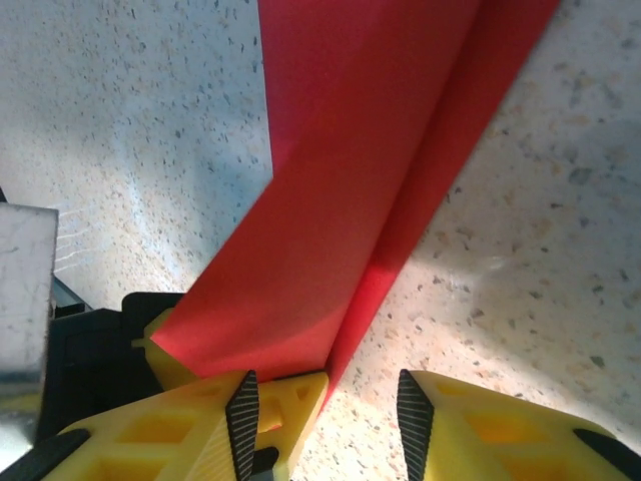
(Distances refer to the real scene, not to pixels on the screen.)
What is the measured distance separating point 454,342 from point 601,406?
3.4 centimetres

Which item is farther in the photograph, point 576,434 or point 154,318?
point 154,318

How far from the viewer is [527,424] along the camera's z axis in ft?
0.212

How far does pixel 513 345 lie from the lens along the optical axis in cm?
9.4

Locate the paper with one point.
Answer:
[370, 150]

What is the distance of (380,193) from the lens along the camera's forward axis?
9.6 centimetres

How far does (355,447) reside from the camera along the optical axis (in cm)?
16.0

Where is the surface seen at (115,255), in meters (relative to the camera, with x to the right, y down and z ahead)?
(-0.154, 0.008, 0.292)

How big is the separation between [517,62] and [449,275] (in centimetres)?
5.0

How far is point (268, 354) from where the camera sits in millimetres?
121

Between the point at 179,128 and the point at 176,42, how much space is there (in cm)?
3.3

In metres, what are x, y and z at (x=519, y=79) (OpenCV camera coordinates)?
(0.037, -0.031, 0.073)

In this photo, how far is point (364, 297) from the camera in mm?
121

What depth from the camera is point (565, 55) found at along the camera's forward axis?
67mm

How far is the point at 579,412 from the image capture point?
3.49 inches

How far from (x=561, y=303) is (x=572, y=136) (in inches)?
1.36

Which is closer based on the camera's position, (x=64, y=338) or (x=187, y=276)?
(x=64, y=338)

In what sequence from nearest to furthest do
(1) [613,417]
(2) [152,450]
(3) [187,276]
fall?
(2) [152,450] → (1) [613,417] → (3) [187,276]
